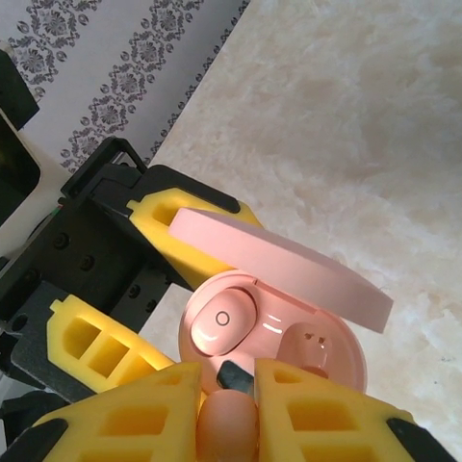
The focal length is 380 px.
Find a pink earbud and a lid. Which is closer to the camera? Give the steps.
Pink earbud: at (224, 321), depth: about 10.8 cm
Lid: at (299, 271), depth: about 7.7 cm
Compare the depths: 7.7 < 10.8
Answer: lid
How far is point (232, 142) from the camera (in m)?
0.528
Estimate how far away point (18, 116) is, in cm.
11.9
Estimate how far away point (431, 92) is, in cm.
38.2
